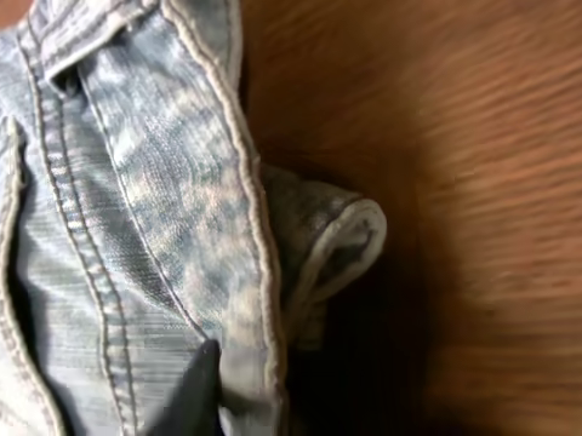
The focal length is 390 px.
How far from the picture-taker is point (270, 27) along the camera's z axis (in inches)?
4.10

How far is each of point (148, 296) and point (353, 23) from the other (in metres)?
0.08

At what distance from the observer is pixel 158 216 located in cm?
9.0

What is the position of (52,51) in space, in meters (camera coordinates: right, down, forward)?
(-0.066, -0.046, 0.102)

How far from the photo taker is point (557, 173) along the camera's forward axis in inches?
2.85

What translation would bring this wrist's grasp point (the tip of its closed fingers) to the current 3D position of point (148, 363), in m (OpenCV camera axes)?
(-0.027, 0.002, 0.000)

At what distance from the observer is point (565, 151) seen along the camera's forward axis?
7.2 cm

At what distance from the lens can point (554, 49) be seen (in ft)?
0.24

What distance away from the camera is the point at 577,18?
70mm

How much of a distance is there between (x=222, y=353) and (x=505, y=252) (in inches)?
2.29

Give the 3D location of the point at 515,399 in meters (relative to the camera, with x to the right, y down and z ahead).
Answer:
(0.042, 0.034, 0.077)

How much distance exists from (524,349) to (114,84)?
105 mm

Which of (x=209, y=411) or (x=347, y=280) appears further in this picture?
(x=347, y=280)

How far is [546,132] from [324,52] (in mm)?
50

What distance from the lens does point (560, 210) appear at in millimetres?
72

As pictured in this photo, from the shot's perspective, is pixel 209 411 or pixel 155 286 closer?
pixel 209 411

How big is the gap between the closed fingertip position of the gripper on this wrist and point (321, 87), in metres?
0.07

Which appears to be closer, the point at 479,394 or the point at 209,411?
the point at 209,411

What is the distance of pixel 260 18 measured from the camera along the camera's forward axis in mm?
106

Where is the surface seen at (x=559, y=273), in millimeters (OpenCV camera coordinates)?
(47, 10, 73)

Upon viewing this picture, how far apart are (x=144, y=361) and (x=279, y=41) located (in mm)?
89

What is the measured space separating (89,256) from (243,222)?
0.162 feet

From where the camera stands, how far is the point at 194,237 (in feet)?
0.28

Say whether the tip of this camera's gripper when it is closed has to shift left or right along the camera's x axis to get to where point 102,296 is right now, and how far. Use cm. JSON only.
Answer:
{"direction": "left", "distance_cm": 4.1}
